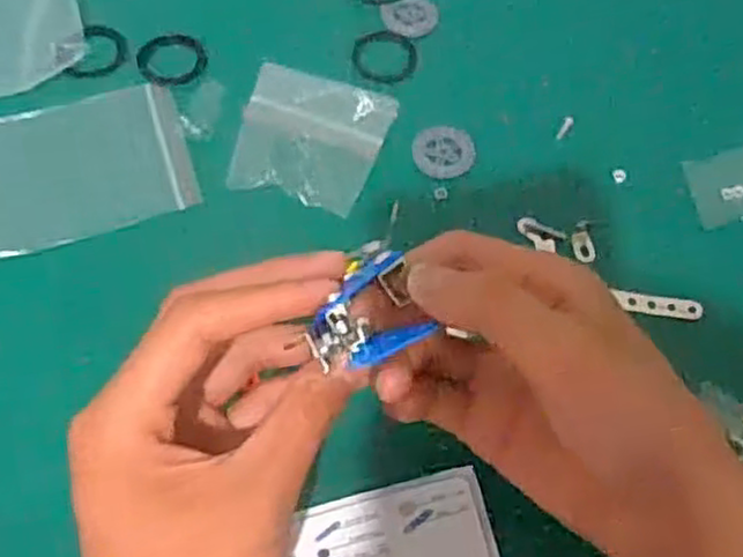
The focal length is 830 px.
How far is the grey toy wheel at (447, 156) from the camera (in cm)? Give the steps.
Edge pixels: (411, 153), (476, 153)
True span ≈ 3.5 cm
Span in pixels = 476 - 411 = 65 px
Depth = focal length * true span / span in pixels = 830 * 3.5 / 65 = 44.7 cm
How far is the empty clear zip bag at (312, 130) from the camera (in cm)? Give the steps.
Edge pixels: (240, 123), (376, 160)
True span ≈ 7.6 cm
Span in pixels = sqrt((376 - 240)^2 + (160 - 123)^2) = 141 px
Depth = focal length * true span / span in pixels = 830 * 7.6 / 141 = 44.7 cm
